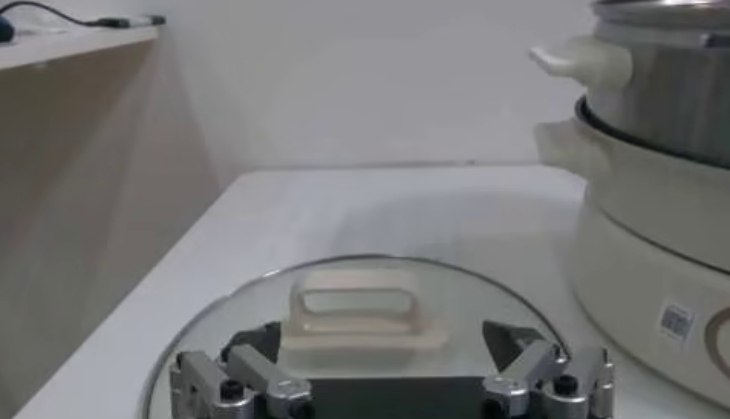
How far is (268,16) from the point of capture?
2.179 feet

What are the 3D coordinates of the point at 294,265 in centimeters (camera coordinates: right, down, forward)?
(-6.9, 5.5, 49.3)

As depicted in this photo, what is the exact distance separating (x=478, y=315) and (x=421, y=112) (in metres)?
0.375

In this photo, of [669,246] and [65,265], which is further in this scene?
[65,265]

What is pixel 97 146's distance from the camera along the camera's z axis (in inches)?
29.57

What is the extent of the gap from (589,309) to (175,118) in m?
0.604

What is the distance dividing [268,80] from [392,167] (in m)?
0.212

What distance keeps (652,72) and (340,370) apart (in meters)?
0.256

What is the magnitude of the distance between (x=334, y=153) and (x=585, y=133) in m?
0.445

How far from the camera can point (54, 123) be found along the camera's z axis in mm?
741

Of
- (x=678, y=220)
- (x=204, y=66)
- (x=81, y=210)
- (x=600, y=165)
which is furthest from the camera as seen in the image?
(x=81, y=210)

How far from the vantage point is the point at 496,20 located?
64.3 centimetres

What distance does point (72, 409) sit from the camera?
33.0 cm

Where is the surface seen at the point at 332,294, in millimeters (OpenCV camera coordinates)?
(-21, 56, 330)

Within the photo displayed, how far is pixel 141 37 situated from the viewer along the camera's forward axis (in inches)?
24.59

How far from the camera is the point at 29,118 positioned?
2.431ft

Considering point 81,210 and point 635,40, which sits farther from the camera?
point 81,210

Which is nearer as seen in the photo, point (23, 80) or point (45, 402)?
point (45, 402)

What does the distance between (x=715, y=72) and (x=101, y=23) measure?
2.047ft

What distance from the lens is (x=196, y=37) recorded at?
681mm

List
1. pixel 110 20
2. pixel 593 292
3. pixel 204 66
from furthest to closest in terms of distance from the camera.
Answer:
1. pixel 204 66
2. pixel 110 20
3. pixel 593 292

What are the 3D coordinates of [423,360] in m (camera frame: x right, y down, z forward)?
(0.040, 0.104, 0.350)

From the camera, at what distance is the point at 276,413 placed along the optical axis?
149 millimetres
